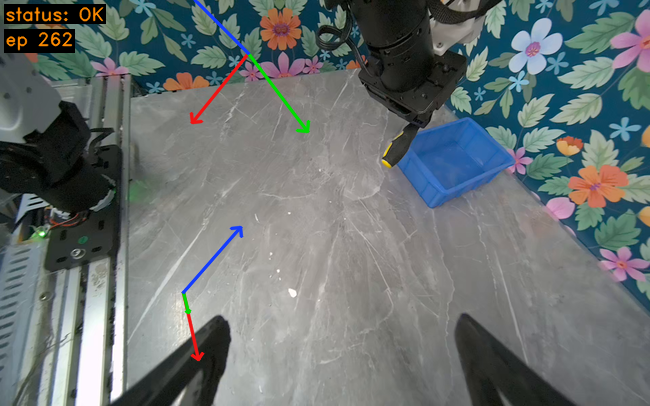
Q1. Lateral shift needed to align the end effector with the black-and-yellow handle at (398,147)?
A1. Right 3.3 in

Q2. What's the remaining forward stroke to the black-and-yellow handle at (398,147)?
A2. 8.7 in

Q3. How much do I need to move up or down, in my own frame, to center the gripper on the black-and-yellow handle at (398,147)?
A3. Up 0.4 in

